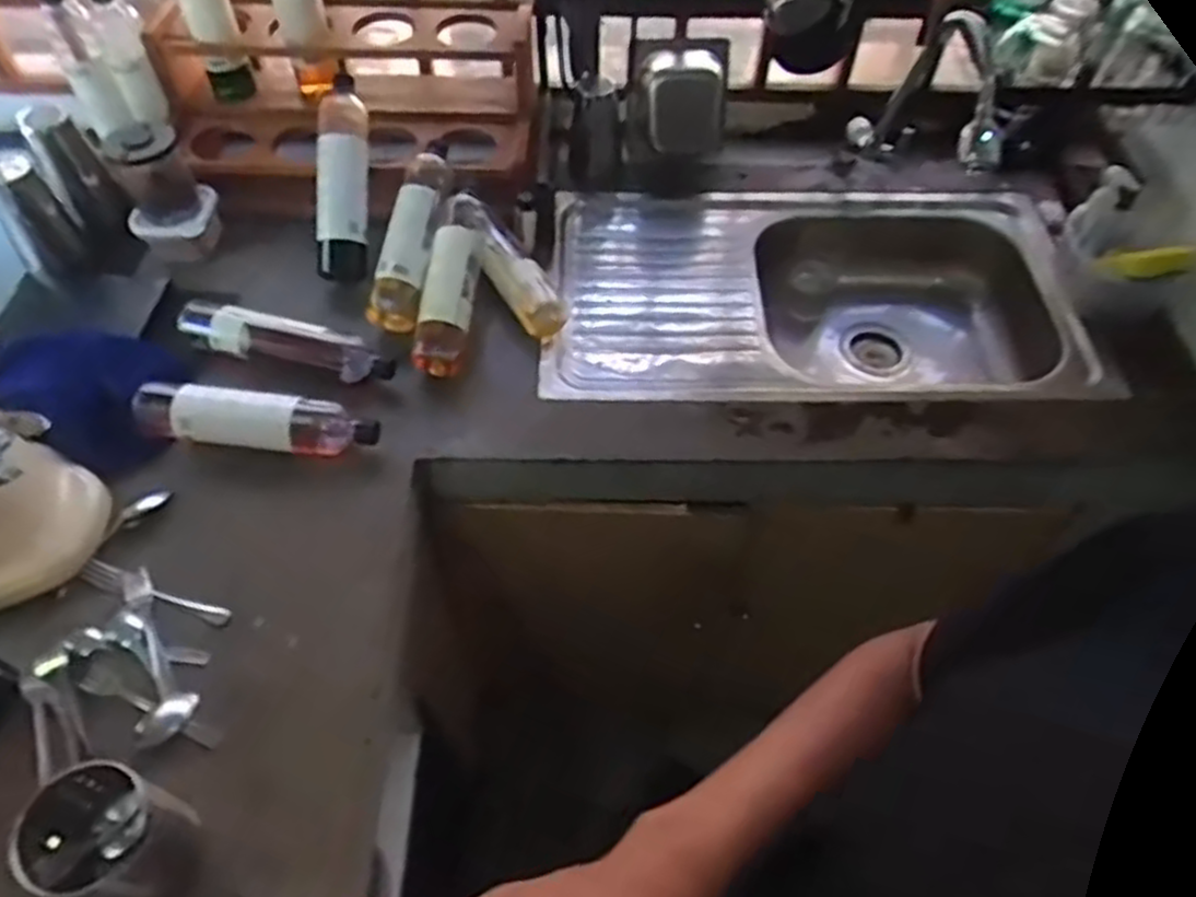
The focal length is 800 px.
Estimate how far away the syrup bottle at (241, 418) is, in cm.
94.4
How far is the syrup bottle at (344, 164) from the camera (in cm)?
109.2
